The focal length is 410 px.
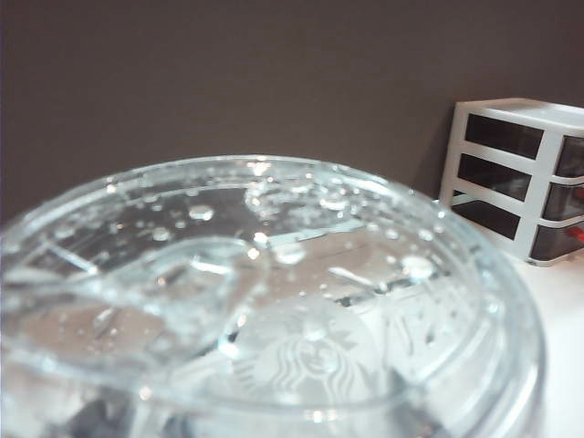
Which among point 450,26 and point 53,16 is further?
point 450,26

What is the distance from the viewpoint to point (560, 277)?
449mm

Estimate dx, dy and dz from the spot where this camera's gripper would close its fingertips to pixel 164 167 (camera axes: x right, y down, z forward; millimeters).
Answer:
(-113, -86, 282)

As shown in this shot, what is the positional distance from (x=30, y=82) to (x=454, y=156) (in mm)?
462

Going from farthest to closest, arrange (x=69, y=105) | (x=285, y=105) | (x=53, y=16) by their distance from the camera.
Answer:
1. (x=285, y=105)
2. (x=69, y=105)
3. (x=53, y=16)

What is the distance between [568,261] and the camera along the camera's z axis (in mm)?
481

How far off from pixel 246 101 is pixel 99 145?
0.14 meters

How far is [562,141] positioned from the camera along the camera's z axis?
41.6cm

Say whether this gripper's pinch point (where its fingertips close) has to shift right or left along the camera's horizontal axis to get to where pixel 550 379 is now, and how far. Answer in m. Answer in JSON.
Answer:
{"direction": "right", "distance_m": 0.199}

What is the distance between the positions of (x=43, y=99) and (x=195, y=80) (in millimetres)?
118

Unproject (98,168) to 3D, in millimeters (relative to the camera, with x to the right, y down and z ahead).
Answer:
(-172, -44, 355)

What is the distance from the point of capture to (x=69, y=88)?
1.051 ft

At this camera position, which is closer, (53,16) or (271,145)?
(53,16)

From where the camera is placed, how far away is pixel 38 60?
303mm

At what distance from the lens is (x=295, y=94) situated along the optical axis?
16.26 inches

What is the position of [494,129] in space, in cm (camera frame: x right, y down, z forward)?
(22.6, -10.6, 48.5)

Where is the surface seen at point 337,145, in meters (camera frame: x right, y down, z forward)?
(0.042, -0.084, 0.464)

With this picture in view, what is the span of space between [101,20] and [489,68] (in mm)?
446

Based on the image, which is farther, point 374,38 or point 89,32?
point 374,38

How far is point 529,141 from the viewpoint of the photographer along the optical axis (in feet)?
1.47

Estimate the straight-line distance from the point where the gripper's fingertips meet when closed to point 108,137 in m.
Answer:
0.31

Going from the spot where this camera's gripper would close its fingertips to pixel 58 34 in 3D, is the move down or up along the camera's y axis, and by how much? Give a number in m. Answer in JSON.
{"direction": "up", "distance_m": 0.173}

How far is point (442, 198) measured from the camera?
57.2cm

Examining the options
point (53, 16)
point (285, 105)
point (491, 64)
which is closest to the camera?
point (53, 16)

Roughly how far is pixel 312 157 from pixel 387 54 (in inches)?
5.30

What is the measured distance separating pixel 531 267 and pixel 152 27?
44.9 centimetres

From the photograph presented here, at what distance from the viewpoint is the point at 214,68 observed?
365 millimetres
